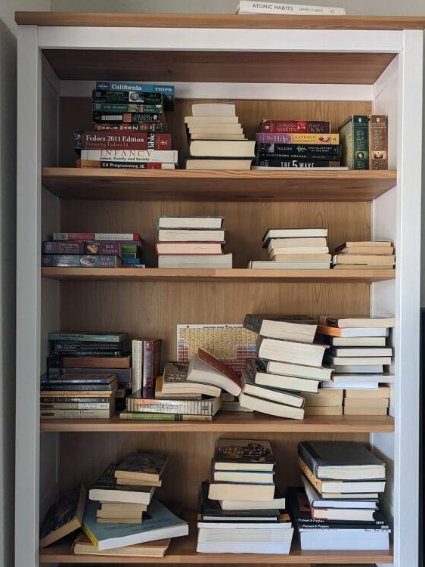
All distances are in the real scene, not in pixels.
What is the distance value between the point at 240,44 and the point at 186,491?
4.08 feet

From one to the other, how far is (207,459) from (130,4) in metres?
1.39

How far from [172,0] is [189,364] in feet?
3.63

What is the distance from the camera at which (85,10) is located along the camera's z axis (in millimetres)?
1816

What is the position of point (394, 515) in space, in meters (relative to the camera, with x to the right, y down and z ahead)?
(0.45, 0.58, 1.44)

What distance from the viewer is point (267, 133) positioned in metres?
1.57

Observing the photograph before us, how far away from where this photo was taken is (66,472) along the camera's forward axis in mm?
1726

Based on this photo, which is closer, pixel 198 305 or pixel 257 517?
pixel 257 517

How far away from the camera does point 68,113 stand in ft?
5.72

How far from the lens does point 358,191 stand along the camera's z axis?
1.64m

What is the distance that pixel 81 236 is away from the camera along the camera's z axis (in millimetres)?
1524

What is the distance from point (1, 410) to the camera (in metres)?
1.40

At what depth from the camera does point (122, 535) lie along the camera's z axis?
143 cm

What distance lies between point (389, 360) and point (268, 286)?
42 centimetres

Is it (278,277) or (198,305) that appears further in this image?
(198,305)

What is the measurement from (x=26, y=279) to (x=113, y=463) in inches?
25.0

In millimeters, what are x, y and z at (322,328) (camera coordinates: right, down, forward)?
(302, 124, 1605)

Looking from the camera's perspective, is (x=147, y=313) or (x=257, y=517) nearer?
(x=257, y=517)

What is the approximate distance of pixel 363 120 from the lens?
1.57m

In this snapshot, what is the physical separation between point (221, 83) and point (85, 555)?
1.33 m

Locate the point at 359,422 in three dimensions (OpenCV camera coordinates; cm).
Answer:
(37, 35, 146)
